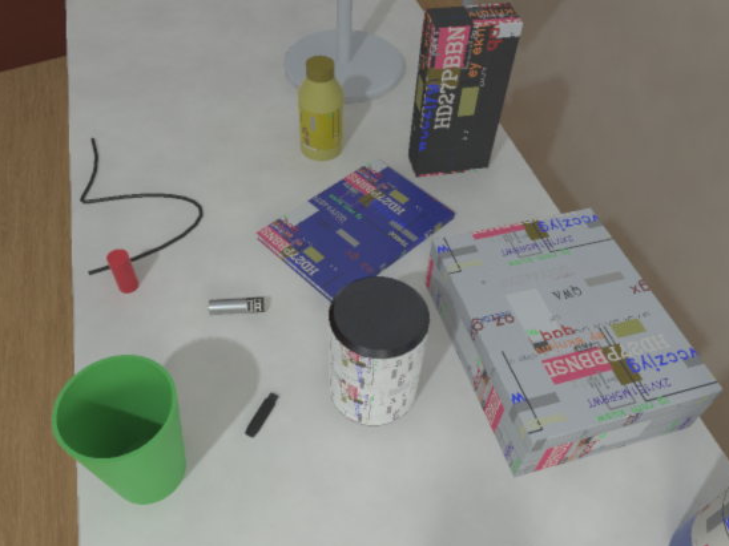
Input: In this picture, how far from the camera is the battery @ 236,306?
a: 0.587 m b: 0.202 m c: 0.412 m d: 0.288 m
Output: a
Input: i need the depth for the point at 61,455
a: 4.178 m b: 2.429 m c: 1.412 m
Output: c
Input: What's the length of the vector from the battery @ 236,306 to the cup @ 123,423?
a: 0.147 m b: 0.098 m c: 0.066 m
Output: a
Input: What distance is the point at 7,41 from the camera at?
a: 1.606 m b: 2.266 m
Output: b
Input: Which is closer to the camera if you compare the point at 552,140 and the point at 418,364?
a: the point at 418,364 b: the point at 552,140
Output: a
Input: I need to know: is the point at 391,213 nearer the camera than the plug @ 261,415 is?
a: No b: Yes
Output: a
Input: Checking: how far is the cup @ 123,423 from my camera right now?
a: 0.487 m b: 0.122 m c: 0.244 m d: 0.061 m
Output: a
Input: Measure the point at 552,140 to the plug @ 261,415, straight line.
a: 1.545 m b: 4.083 m c: 0.951 m d: 2.512 m
Output: c
